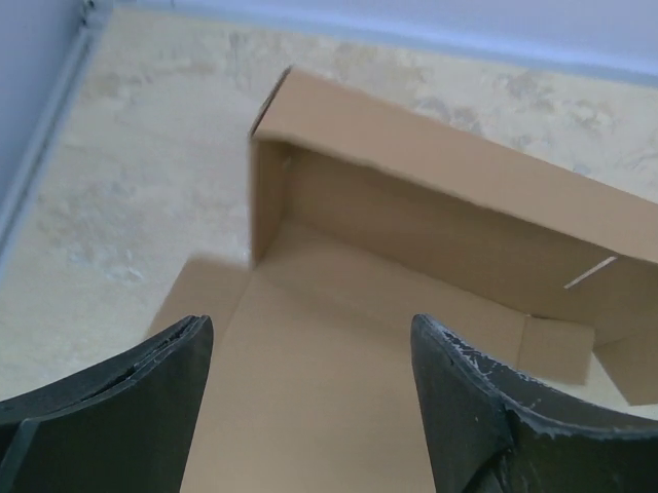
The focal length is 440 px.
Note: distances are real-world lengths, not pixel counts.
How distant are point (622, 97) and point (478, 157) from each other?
40.9 cm

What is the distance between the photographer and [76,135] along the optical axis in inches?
17.88

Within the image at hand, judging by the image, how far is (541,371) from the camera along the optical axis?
14.71 inches

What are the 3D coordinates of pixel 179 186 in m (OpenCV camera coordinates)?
(-0.149, -0.060, 0.440)

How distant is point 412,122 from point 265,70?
0.990 ft

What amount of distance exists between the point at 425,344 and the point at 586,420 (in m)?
0.065

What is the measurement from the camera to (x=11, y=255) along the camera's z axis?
0.402 m

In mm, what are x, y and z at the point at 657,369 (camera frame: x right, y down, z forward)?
(263, 99, 347)

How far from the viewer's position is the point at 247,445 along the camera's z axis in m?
0.346

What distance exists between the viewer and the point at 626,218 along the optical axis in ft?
0.840

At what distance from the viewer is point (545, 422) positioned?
0.063m

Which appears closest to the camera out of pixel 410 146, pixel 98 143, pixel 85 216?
pixel 410 146

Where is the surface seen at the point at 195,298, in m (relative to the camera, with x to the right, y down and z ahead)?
(-0.119, 0.047, 0.396)

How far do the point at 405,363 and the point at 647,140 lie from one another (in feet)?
1.328

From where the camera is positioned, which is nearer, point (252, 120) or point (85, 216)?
point (85, 216)

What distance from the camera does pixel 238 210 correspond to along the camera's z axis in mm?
436

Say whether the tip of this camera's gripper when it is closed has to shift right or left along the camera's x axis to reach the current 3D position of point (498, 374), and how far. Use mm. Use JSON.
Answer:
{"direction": "right", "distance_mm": 42}

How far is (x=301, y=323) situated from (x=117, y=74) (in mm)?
347

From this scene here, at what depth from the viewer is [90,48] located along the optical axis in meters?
0.507

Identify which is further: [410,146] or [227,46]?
[227,46]

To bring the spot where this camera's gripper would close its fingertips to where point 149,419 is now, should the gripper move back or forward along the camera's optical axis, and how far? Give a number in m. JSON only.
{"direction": "back", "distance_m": 0.051}

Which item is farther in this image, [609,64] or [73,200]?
[609,64]

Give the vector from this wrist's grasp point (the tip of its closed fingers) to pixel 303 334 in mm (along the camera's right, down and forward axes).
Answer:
(-15, 49, 231)

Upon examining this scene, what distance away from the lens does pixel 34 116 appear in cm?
48.3

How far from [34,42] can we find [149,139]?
17.5cm

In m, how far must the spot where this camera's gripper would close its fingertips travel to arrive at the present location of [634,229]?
0.215

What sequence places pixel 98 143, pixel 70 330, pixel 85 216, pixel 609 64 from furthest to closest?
pixel 609 64 > pixel 98 143 > pixel 85 216 > pixel 70 330
